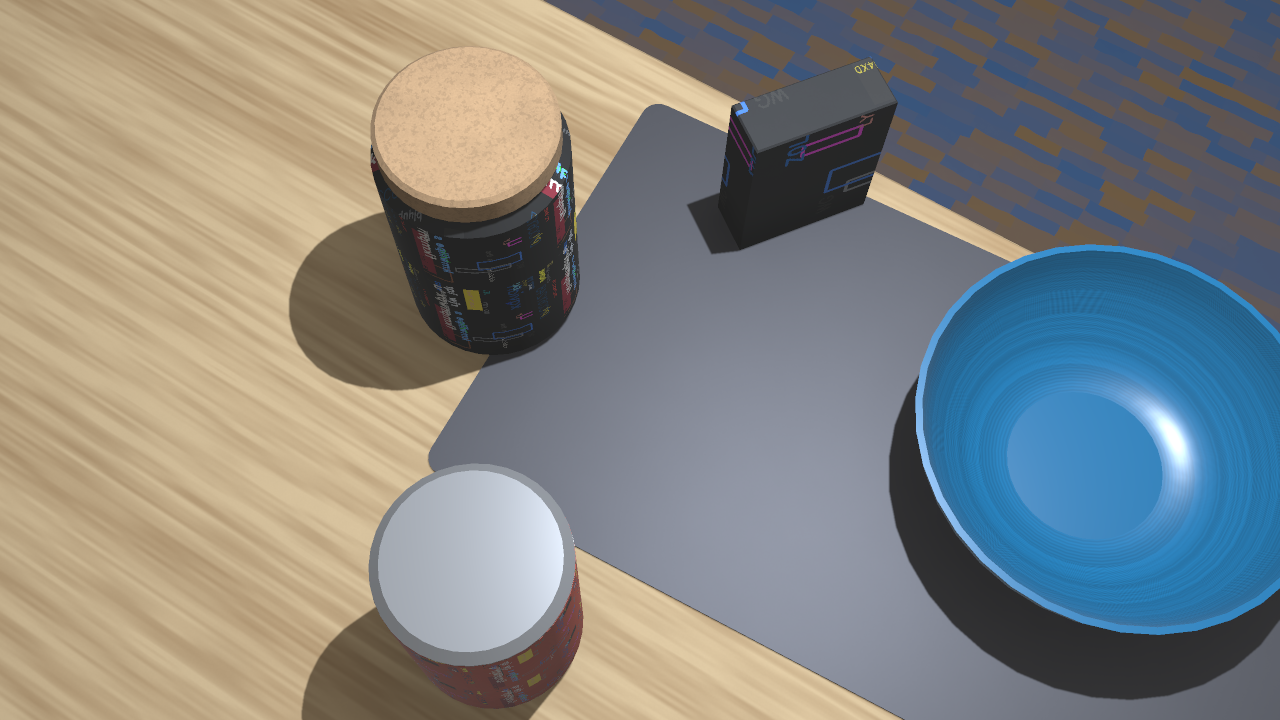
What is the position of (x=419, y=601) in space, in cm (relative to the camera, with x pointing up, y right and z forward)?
(-8.5, -7.7, 45.8)

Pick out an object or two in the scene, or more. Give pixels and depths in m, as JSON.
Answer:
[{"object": "jar", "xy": [479, 196], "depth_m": 0.487}, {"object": "can", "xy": [480, 584], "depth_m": 0.461}]

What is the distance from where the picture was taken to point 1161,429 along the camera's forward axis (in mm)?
598

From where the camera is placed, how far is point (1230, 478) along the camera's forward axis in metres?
0.579

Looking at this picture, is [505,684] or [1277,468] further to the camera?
[1277,468]

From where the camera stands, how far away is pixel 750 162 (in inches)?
22.40

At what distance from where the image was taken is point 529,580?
462mm

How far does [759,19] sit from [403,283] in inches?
47.34

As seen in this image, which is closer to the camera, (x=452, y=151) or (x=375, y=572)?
(x=375, y=572)

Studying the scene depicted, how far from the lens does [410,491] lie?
47.5 centimetres

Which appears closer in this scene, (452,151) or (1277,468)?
(452,151)

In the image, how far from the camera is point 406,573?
1.516 feet

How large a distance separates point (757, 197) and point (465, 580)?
231mm

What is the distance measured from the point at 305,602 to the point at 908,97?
1294 millimetres

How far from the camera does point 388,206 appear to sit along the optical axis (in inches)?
20.11

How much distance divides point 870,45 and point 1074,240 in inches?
14.50

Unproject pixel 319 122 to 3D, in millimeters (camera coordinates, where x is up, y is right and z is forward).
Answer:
(121, -163, 664)

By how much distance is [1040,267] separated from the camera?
58.4 cm
